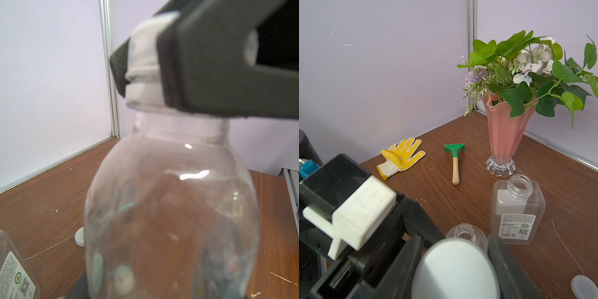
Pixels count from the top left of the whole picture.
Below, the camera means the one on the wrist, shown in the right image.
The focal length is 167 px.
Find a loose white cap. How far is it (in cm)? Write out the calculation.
Location: (584, 287)
Edges: (571, 286), (597, 286)
Apparent size = 597 - 571 = 26 px
True size ≈ 4.7 cm
Depth = focal length * true size / apparent size = 167 * 4.7 / 26 = 30.2 cm
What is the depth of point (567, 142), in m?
0.563
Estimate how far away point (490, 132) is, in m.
0.457
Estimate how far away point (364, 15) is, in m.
0.494
